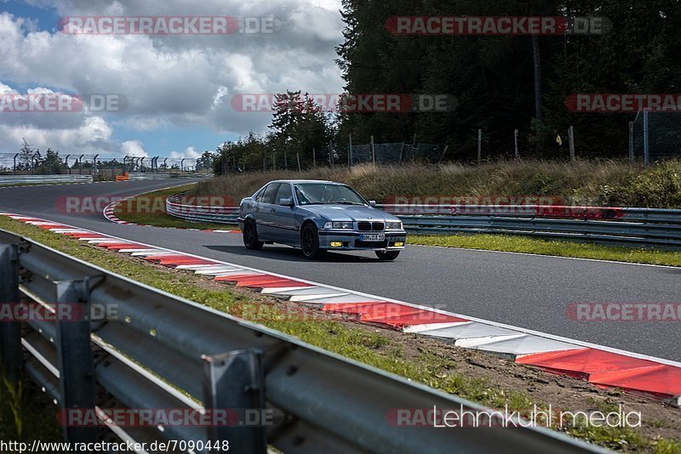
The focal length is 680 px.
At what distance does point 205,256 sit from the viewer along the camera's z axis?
43.6 feet

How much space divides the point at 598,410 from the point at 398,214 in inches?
647

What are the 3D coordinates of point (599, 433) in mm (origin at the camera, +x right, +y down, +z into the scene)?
(1446, 1152, 3812)

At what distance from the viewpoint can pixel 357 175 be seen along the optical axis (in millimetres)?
29297

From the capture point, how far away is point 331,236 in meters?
12.3

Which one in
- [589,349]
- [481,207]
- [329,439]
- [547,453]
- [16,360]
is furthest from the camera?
[481,207]

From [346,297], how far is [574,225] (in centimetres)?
906

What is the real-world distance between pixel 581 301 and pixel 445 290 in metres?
1.72

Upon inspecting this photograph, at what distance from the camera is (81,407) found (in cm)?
326

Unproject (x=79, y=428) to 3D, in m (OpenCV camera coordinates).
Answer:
(-1.20, 0.93, 3.15)

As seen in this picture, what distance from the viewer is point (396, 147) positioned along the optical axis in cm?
3128

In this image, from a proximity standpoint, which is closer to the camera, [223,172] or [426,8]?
[426,8]

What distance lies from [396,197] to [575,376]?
69.7 ft

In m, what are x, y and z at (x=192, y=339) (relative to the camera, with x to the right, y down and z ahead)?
(-0.53, 0.40, 2.45)

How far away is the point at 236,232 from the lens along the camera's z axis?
2178 cm

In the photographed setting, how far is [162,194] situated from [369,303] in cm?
4716

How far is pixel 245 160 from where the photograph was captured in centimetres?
4847

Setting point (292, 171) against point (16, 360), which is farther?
point (292, 171)

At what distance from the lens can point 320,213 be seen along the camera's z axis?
500 inches

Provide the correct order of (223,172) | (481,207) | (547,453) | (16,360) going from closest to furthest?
(547,453)
(16,360)
(481,207)
(223,172)

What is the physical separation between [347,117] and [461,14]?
1352 centimetres

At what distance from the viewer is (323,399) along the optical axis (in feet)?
6.12

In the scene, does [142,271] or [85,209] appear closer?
[142,271]
